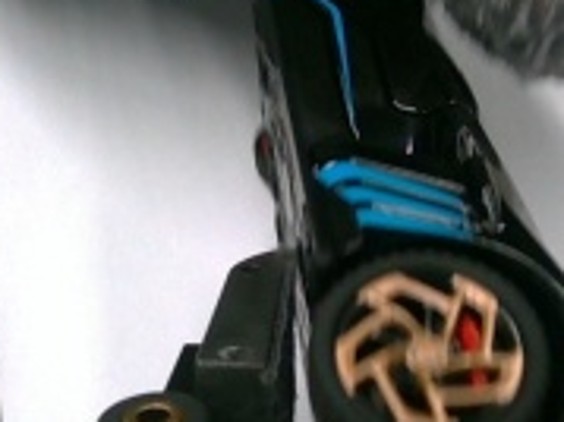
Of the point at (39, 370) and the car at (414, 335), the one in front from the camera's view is the car at (414, 335).
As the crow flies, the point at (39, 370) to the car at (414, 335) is 11.1 cm.
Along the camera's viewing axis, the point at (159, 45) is 19.9 cm out.
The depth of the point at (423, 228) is 7.2 cm.
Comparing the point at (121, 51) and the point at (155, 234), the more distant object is the point at (121, 51).
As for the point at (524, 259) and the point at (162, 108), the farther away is the point at (162, 108).
